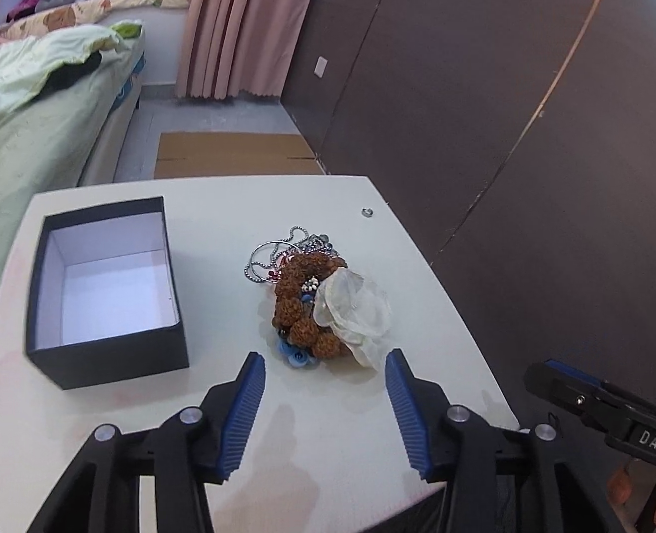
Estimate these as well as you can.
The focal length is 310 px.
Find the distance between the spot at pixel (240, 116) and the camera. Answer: The spot at pixel (240, 116) is at a depth of 142.8cm.
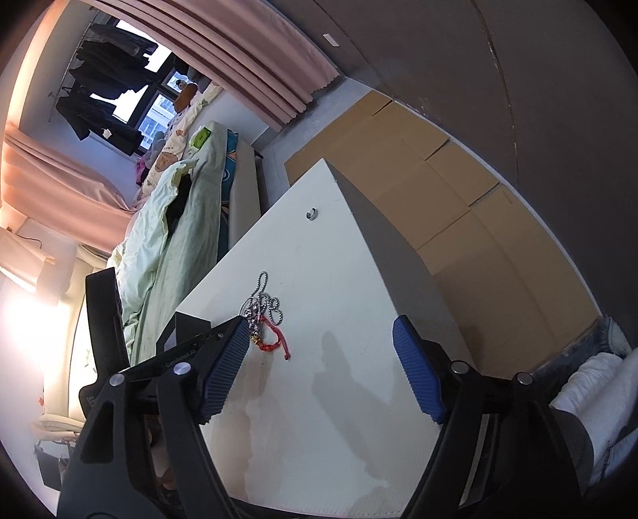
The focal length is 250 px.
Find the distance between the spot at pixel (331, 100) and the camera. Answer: The spot at pixel (331, 100) is at a depth of 135.6cm.
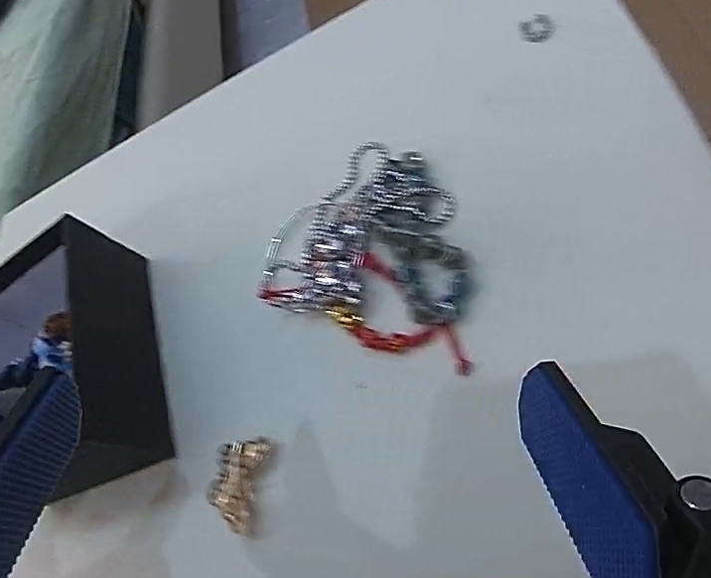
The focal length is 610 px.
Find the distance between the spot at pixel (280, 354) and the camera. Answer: The spot at pixel (280, 354) is at a depth of 25.8cm.
